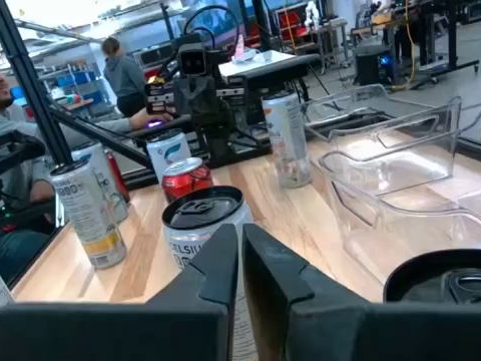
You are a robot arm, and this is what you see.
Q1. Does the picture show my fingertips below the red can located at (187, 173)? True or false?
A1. True.

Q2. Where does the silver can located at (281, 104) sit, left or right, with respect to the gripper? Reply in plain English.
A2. Right, no doubt.

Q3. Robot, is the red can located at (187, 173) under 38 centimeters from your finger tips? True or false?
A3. True.

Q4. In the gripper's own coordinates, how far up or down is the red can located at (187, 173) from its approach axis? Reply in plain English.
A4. Move the gripper 7.5 centimeters down.

